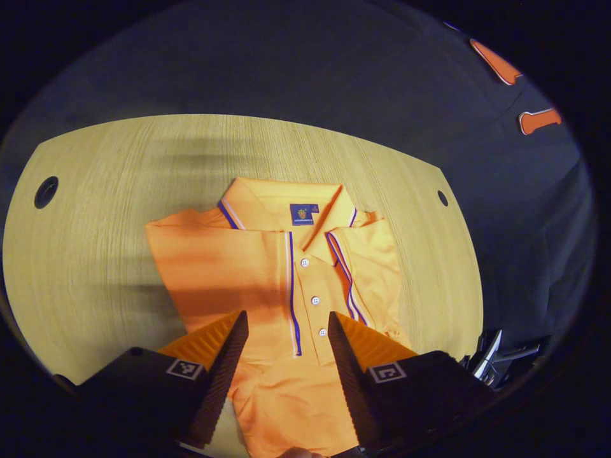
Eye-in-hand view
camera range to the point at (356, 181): 0.328 metres
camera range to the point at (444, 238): 0.407 metres
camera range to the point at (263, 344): 0.168 metres
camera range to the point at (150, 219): 0.170 metres
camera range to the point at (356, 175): 0.334 metres
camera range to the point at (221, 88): 0.201 metres
